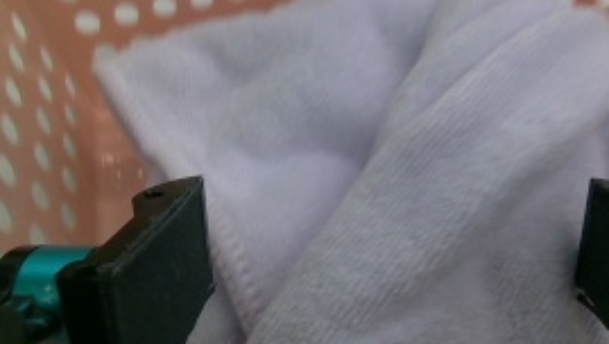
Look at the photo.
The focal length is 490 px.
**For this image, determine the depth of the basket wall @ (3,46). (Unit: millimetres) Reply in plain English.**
168 mm.

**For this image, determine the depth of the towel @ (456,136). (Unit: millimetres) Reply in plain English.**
103 mm.

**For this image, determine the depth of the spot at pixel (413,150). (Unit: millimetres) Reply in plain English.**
103 mm.

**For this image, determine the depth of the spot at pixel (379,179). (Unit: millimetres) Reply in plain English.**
102 mm.

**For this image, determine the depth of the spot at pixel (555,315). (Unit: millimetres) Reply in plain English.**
94 mm.

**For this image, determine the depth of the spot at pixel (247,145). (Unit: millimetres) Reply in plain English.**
159 mm.

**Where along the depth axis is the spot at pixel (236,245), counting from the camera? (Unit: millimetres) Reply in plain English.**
Somewhere near 121 mm.

